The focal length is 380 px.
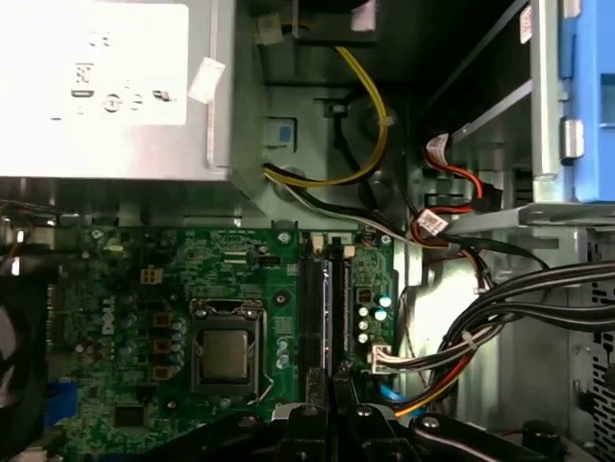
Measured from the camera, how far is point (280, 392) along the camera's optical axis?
0.267m

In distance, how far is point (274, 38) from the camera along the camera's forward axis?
20.1 cm

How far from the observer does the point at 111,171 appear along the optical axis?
13.0 centimetres

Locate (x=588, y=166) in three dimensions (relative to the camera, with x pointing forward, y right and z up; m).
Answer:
(0.126, 0.095, 0.024)

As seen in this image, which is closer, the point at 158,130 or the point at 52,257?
the point at 158,130

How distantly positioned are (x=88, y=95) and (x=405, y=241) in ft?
0.659

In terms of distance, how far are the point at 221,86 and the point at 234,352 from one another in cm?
18.7

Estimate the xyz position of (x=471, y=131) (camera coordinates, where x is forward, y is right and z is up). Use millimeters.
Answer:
(195, 85, 54)

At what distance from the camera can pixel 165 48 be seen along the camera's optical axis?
13.1cm

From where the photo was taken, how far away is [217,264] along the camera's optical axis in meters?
0.271

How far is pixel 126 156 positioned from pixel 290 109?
178mm

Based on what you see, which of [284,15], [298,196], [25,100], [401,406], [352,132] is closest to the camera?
[25,100]

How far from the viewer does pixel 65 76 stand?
0.130 meters

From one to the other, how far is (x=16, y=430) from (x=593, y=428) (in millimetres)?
376

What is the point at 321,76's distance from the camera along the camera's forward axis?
0.269 metres

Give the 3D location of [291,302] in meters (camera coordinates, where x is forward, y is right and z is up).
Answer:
(0.271, -0.010, -0.047)

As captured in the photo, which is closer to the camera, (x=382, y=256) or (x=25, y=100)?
(x=25, y=100)

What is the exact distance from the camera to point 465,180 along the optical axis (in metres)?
0.280

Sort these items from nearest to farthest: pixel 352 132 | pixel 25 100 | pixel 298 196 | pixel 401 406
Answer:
pixel 25 100 < pixel 401 406 < pixel 298 196 < pixel 352 132

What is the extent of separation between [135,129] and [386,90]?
207 mm

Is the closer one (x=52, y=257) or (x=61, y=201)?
(x=61, y=201)

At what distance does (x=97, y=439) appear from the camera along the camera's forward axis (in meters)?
0.263

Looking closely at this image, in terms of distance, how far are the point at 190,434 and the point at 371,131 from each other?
0.804 ft
